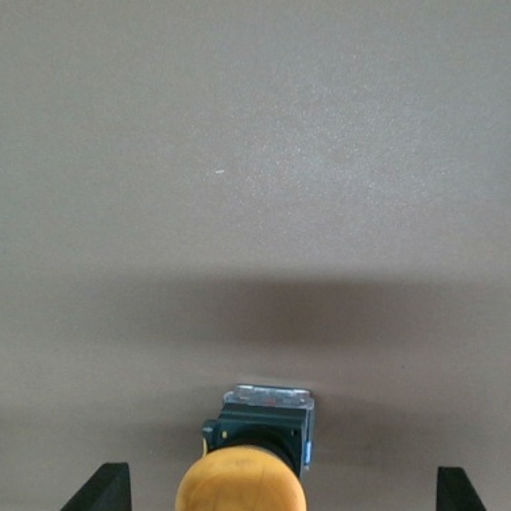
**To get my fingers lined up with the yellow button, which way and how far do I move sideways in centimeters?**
1.3 centimetres to the left

